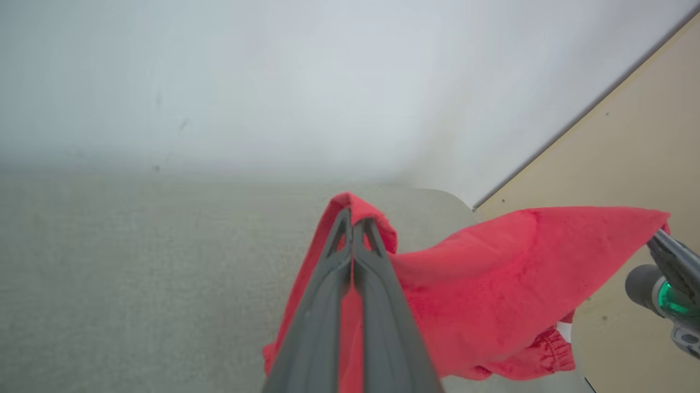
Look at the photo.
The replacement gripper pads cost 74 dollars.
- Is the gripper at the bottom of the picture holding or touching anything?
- Yes, its fingertips are pinching a piece of red fabric.
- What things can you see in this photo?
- I can see a red piece of fabric, dark gripper fingers, part of a device with a green glow, a grey surface, and pale and beige panels behind.
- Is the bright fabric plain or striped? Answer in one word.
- Plain
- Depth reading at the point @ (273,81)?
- 374 mm
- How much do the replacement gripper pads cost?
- The replacement gripper pads cost 74 dollars.
